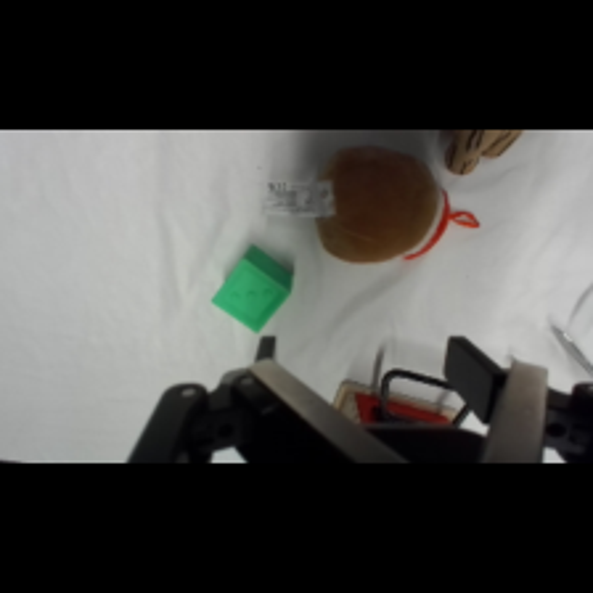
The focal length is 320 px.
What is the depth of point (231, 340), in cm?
37.5
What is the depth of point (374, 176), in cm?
24.8
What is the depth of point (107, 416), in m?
0.418
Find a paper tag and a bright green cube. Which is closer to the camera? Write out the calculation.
Paper tag: pixel (308, 199), depth ≈ 25.0 cm
Bright green cube: pixel (258, 287), depth ≈ 30.1 cm
Depths: 25.0 < 30.1
Answer: paper tag
